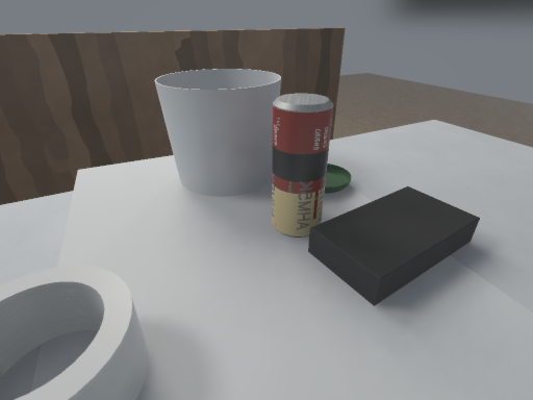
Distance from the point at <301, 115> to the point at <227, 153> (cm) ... 13.1
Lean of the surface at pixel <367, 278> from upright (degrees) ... 1
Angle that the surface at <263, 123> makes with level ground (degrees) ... 85
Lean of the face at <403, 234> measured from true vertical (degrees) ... 90
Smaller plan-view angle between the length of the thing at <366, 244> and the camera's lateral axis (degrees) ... 34
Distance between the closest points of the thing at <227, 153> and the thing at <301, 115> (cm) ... 5.4
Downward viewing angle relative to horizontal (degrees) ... 30
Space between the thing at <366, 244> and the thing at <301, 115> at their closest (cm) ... 1.6
